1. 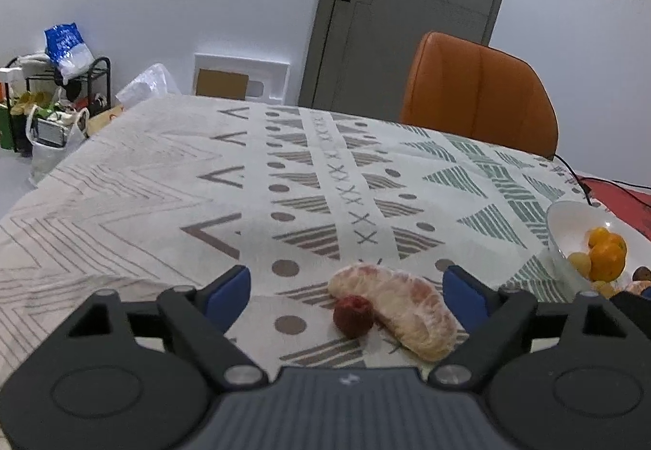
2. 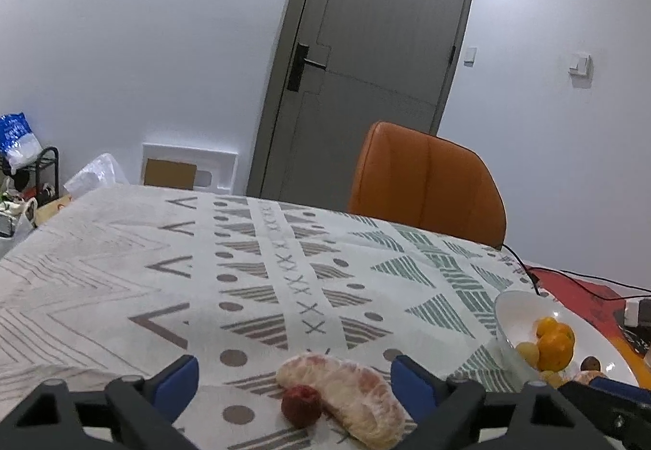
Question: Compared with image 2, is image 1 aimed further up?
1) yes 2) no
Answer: 2

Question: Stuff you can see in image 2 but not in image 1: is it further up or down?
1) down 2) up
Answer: 2

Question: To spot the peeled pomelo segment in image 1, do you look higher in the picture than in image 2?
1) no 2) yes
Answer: 2

